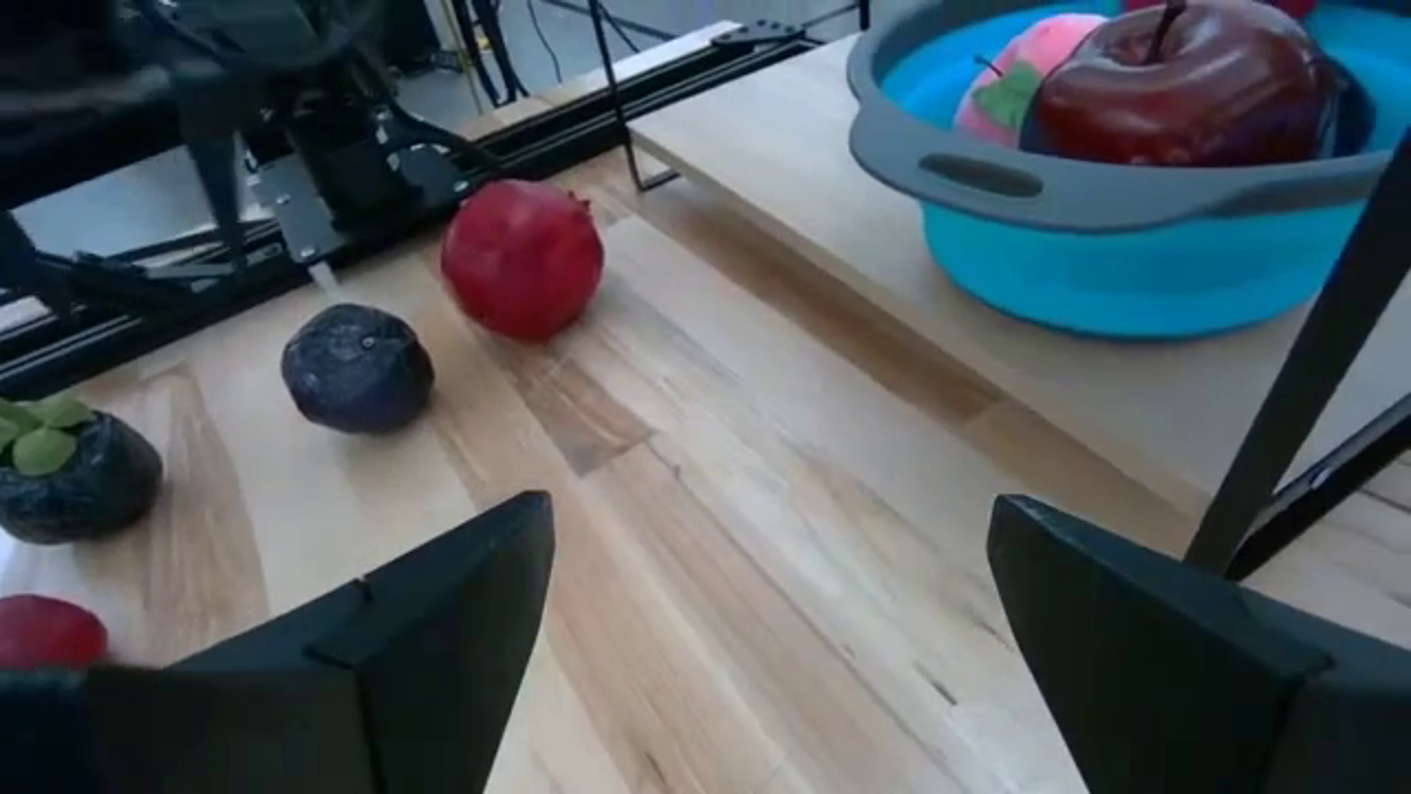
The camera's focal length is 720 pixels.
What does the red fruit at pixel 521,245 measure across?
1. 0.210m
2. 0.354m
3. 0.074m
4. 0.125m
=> 3.
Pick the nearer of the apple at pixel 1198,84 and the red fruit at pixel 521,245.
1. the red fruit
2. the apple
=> 2.
